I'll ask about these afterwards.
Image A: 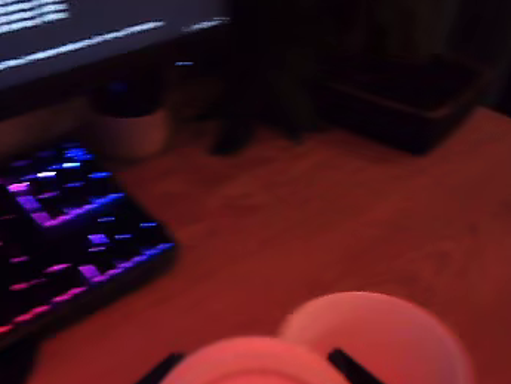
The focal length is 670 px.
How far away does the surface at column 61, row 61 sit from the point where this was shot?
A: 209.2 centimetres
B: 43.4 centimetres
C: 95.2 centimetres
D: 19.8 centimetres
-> B: 43.4 centimetres
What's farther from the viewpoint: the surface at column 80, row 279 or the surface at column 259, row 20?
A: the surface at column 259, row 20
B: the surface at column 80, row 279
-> A: the surface at column 259, row 20
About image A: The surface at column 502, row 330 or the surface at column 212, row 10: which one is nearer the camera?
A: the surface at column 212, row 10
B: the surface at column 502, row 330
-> B: the surface at column 502, row 330
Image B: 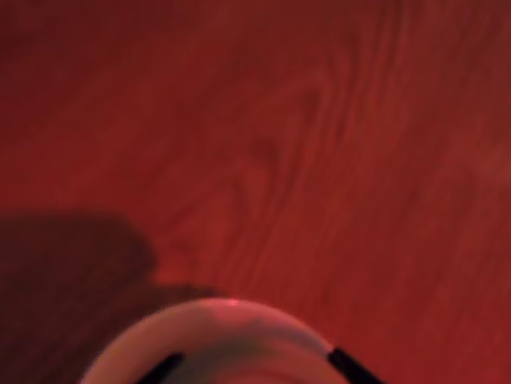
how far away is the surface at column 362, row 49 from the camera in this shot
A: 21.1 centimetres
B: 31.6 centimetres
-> B: 31.6 centimetres
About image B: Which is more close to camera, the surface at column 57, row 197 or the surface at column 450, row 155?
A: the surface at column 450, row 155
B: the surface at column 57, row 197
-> B: the surface at column 57, row 197
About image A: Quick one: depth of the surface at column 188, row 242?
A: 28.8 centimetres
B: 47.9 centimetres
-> B: 47.9 centimetres
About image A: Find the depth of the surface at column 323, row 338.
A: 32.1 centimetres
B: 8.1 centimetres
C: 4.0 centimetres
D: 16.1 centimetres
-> A: 32.1 centimetres
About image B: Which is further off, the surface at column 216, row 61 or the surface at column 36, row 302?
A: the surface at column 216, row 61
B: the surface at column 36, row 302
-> A: the surface at column 216, row 61
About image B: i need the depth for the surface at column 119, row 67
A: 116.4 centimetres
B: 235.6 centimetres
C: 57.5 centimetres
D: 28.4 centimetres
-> D: 28.4 centimetres
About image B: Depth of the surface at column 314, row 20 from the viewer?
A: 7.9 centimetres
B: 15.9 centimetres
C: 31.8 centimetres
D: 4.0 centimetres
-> C: 31.8 centimetres
